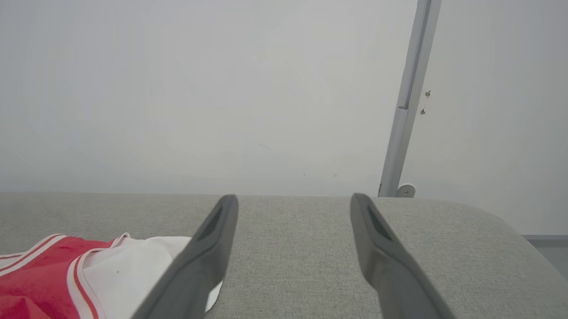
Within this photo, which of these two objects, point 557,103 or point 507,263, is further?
point 557,103

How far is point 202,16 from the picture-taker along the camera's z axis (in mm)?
444

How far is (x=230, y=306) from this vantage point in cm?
25.4

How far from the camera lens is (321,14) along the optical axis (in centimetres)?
44.6

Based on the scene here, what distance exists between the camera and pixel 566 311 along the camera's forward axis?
10.14 inches

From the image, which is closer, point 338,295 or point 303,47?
point 338,295

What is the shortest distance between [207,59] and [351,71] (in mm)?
251

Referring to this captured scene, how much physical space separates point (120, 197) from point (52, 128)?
0.801 feet

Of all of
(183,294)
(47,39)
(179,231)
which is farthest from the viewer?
(47,39)

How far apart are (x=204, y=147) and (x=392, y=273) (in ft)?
1.688

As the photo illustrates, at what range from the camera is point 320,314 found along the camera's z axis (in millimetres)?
248

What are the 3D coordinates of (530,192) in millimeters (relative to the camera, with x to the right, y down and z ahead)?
(614, 82, 667)

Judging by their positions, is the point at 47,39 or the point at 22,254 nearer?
the point at 22,254

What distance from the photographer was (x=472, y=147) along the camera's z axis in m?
0.607

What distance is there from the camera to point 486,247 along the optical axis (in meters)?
0.337

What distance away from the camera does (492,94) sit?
0.552 m

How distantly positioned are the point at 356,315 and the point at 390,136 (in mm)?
410

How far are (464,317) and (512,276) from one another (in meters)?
0.101

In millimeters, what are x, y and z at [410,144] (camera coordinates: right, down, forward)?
(275, -34, 597)

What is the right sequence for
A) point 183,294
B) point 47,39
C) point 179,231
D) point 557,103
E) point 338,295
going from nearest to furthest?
point 183,294 < point 338,295 < point 179,231 < point 47,39 < point 557,103

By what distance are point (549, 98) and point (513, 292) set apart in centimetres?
50.8

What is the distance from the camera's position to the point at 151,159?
557 millimetres

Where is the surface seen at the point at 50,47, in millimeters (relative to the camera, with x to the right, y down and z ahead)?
(-392, -189, 454)
